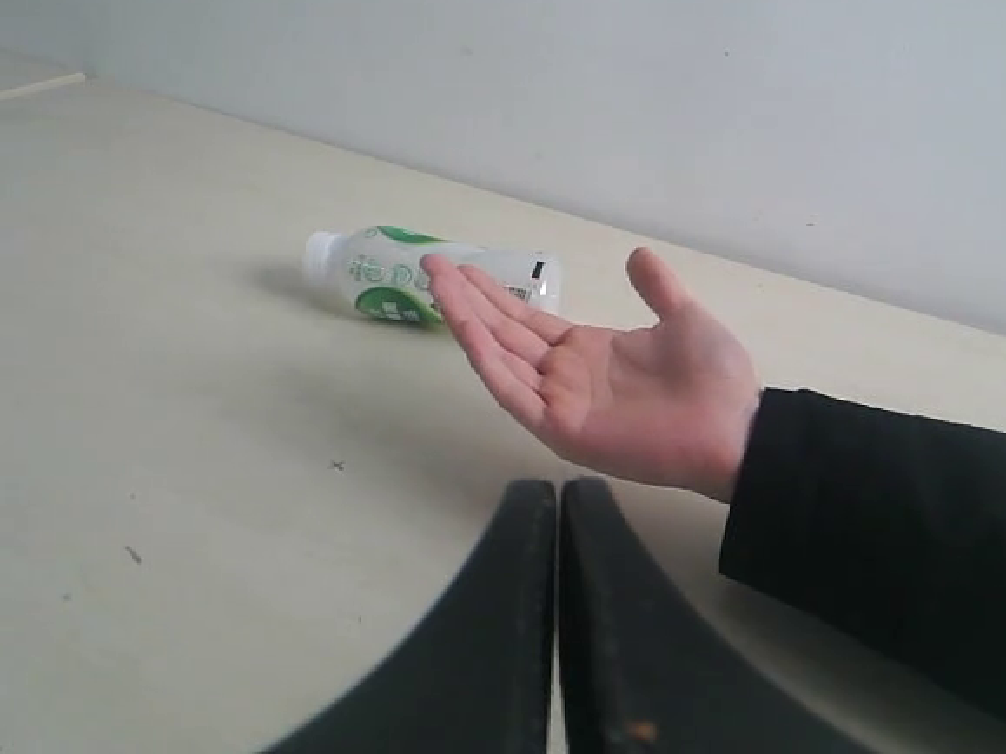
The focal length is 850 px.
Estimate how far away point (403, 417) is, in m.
0.509
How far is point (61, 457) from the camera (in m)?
0.457
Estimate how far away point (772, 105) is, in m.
0.668
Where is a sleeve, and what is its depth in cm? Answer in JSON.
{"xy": [947, 544], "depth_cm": 29.8}
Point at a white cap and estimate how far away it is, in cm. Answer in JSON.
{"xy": [322, 242], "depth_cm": 59.2}
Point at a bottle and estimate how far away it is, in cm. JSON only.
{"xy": [372, 266], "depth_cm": 56.8}
